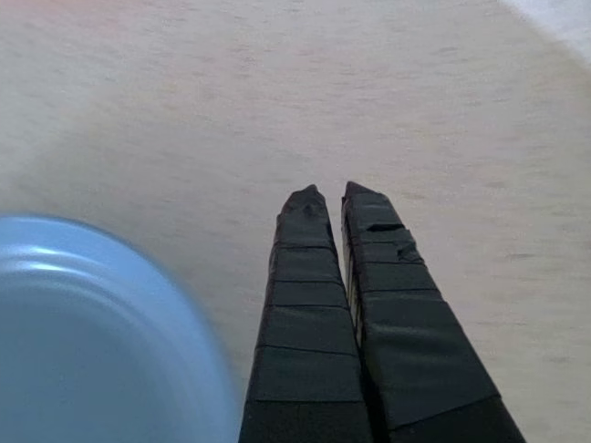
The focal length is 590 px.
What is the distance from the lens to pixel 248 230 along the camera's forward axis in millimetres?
251

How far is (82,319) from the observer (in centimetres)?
23.3

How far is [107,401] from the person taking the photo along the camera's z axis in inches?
8.62

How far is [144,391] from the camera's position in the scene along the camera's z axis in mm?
218

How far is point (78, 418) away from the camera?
218 mm

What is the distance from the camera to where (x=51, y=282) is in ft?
0.788

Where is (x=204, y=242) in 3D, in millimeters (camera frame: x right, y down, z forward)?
(-38, 9, 250)

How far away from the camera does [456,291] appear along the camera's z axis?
23.5cm

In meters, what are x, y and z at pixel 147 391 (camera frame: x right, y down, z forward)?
(-0.055, 0.063, 0.218)

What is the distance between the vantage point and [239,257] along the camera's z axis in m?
0.245

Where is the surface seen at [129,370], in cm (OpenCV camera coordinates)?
(-6.3, 5.7, 22.3)

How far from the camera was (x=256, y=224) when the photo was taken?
25.1 centimetres
